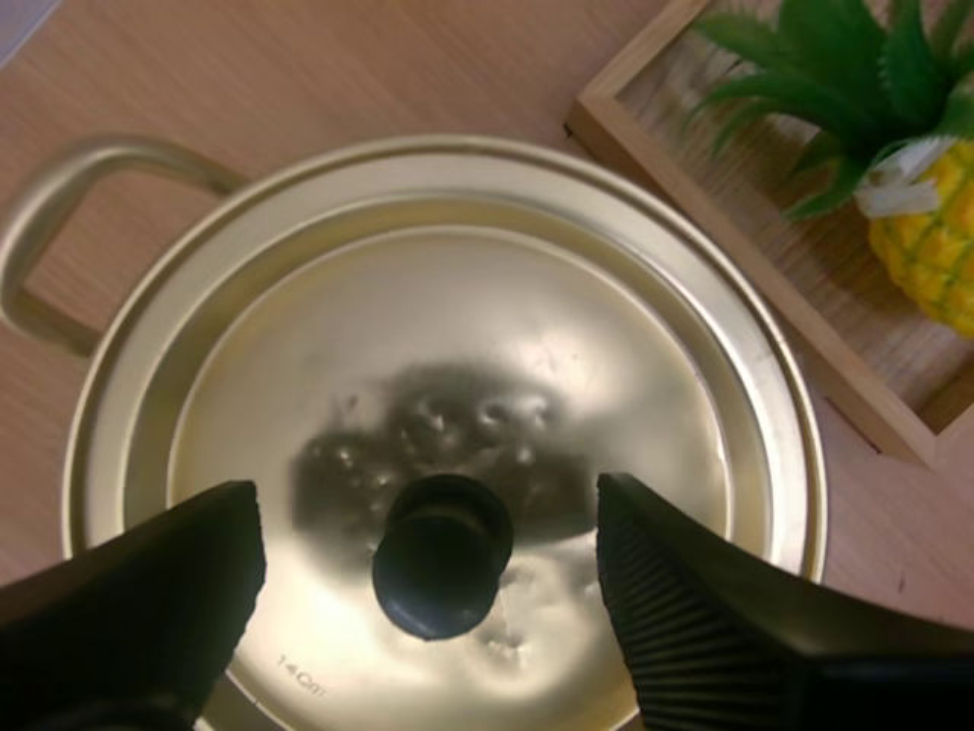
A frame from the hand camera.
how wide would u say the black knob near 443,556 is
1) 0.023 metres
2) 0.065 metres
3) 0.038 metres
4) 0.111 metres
1) 0.023 metres

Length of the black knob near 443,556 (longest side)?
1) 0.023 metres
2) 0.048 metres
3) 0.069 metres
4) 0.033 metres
4) 0.033 metres

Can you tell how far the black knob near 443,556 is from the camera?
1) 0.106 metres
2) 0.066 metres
1) 0.106 metres

